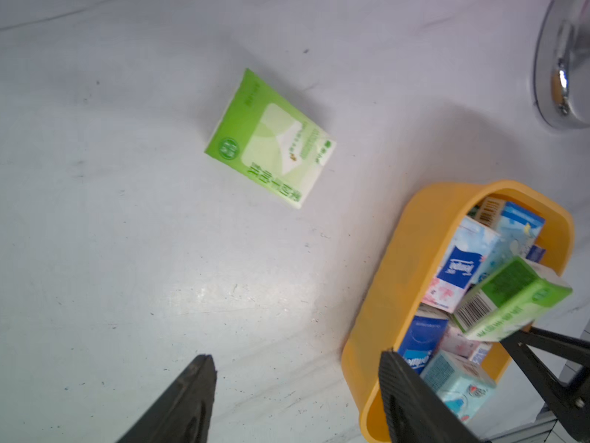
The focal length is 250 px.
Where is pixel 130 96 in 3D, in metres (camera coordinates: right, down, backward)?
(-0.099, -0.071, -0.146)

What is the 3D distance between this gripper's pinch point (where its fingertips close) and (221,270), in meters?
0.120

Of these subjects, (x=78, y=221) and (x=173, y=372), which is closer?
(x=78, y=221)

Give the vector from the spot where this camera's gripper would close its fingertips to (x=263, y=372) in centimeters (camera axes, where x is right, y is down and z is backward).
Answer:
(-2.9, 9.2, -15.4)

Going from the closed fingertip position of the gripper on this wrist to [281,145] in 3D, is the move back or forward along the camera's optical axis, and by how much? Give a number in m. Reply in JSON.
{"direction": "forward", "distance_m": 0.059}

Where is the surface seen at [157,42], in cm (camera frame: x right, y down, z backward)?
(-8.1, -9.9, -14.3)

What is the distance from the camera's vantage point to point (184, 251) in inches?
7.27

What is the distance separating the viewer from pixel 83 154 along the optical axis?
0.146 metres

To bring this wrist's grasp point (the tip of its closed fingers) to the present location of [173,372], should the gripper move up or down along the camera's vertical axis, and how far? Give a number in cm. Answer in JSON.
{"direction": "down", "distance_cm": 7.4}

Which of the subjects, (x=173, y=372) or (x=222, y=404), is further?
(x=222, y=404)

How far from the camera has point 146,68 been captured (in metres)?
0.145

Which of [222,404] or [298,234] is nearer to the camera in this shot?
[298,234]

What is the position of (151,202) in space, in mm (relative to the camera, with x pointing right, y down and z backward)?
(-98, -12, -166)

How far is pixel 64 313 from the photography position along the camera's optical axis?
0.560 ft

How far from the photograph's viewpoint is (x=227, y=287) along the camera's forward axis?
207 millimetres

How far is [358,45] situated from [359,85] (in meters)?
0.024

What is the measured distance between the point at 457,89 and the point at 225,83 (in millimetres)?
196

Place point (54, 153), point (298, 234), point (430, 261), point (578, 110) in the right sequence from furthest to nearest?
point (578, 110) > point (298, 234) > point (430, 261) > point (54, 153)

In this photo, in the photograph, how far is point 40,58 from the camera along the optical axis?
0.128 meters

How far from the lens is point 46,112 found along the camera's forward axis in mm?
136

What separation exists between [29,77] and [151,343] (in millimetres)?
183

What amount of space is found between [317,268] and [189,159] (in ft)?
0.455

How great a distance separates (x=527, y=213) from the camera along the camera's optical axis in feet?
0.691

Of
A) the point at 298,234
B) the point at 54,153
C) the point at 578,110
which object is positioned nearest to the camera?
the point at 54,153

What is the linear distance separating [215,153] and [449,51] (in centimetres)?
20.4

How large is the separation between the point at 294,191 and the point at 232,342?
0.485ft

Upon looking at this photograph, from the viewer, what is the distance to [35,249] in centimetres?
15.3
